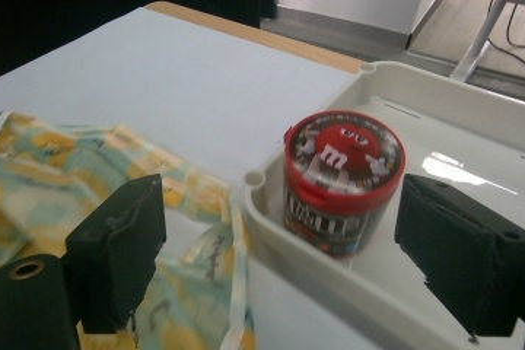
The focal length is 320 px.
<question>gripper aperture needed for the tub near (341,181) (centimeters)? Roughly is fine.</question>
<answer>6</answer>
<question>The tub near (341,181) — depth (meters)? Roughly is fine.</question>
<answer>0.16</answer>
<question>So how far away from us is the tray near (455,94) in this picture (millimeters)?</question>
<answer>269</answer>
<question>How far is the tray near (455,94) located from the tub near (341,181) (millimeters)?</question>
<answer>185</answer>
